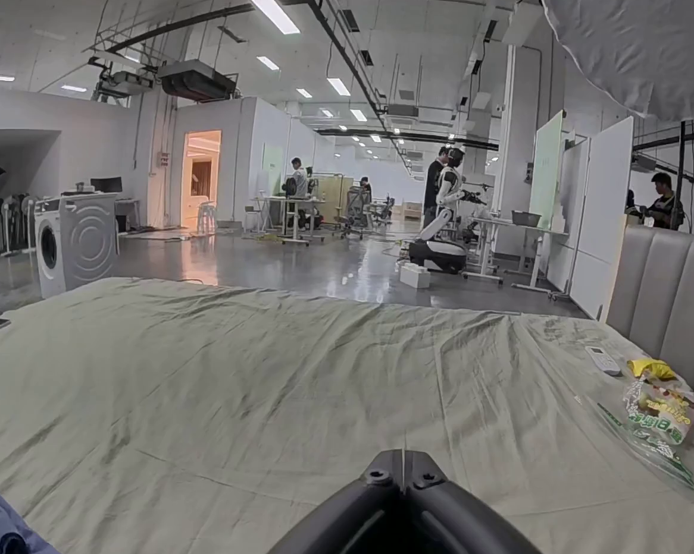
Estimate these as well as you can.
- Tell me how far into the scene point (221, 450) sits, measured from the camera.
- 1.2 ft
- Say the depth of point (484, 24).
- 15.2 ft
- How much deeper does point (234, 144) sit in the image than point (644, 454)?
- 21.7 ft
- What's the distance to point (234, 69) from the camera position?
- 21.9 ft
- Which one's further back, point (478, 60) or point (272, 162)?
- point (272, 162)
